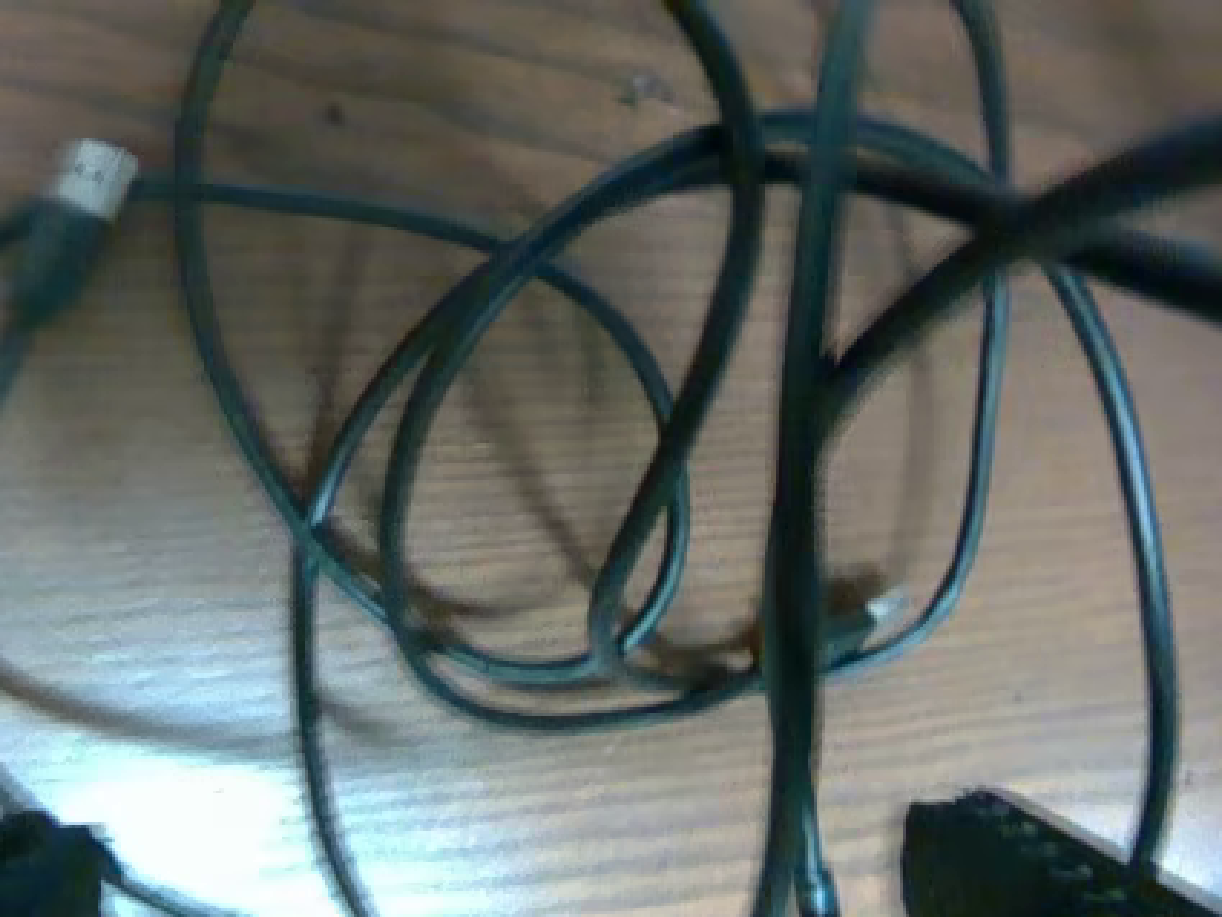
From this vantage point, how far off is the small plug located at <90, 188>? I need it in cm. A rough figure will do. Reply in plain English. From the lens, the small plug located at <90, 188> is about 17 centimeters away.
